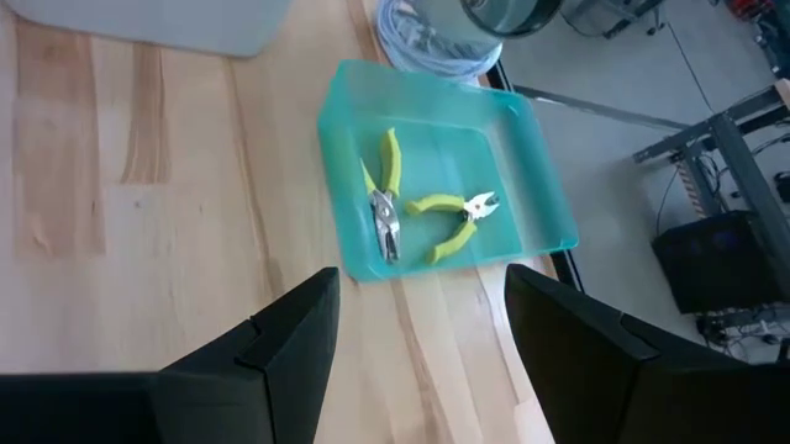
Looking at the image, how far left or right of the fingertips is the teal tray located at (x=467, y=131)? right: 0.080 m
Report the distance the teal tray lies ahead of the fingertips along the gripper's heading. 0.406 m
